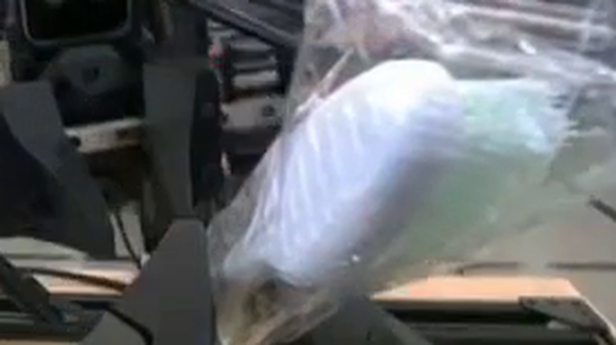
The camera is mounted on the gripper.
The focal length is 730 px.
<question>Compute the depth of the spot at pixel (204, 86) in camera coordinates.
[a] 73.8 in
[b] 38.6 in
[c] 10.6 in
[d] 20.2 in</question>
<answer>[c]</answer>
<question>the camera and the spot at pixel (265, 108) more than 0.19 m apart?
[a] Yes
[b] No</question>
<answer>[a]</answer>
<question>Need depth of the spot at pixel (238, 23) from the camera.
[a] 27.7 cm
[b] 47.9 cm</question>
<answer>[a]</answer>
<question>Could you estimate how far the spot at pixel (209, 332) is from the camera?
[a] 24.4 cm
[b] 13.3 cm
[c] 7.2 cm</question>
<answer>[c]</answer>
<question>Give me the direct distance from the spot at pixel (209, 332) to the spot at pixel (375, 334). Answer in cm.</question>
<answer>1.6 cm</answer>
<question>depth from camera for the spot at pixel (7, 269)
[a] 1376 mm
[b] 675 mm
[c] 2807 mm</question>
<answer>[b]</answer>
